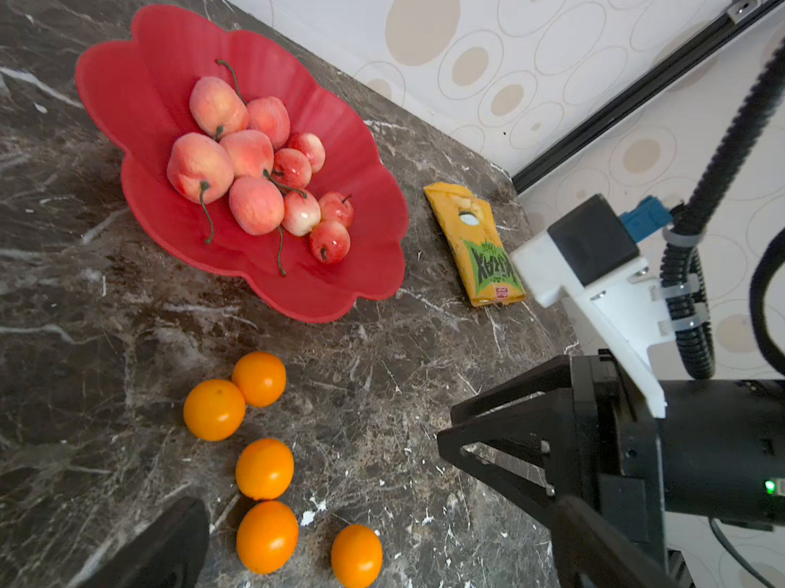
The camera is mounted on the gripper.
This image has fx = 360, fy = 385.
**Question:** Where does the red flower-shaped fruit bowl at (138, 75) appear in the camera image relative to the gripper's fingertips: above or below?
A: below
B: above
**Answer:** B

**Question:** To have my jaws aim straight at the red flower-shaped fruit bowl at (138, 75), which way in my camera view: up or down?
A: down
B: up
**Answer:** B

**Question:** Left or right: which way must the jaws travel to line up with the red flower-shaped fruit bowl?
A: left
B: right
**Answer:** A

